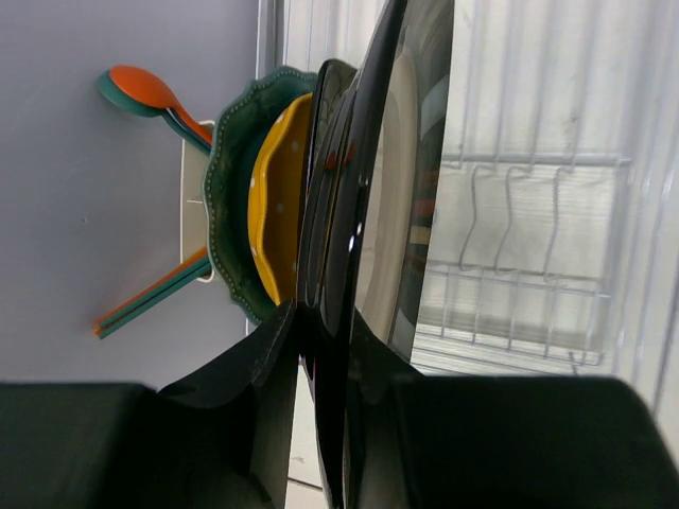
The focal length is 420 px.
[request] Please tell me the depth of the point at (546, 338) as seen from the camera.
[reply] around 379 millimetres
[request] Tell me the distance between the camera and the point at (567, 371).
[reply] around 375 millimetres
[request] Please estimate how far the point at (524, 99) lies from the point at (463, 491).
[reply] around 406 millimetres
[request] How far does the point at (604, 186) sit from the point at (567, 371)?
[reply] around 168 millimetres
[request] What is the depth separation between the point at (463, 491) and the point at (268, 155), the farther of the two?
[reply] around 227 millimetres
